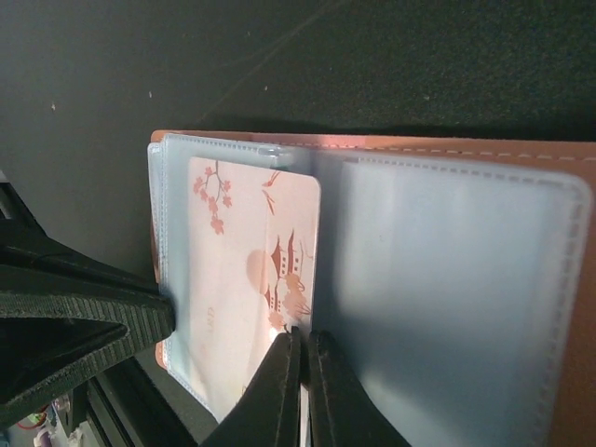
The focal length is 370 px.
- How far into the scene is point 429,190, counting from the camera? Roughly is fine.
- approx. 0.07 m
- How far into the scene is point 276,189, counting from the camera? Roughly is fine.
- approx. 0.09 m
- How far into the scene is point 426,121, counting from the camera? Roughly is fine.
- approx. 0.08 m
- How far into the scene is point 298,131, counting from the camera? Roughly is fine.
- approx. 0.10 m
- How far into the scene is point 183,153, counting from the camera? Roughly is fine.
- approx. 0.11 m
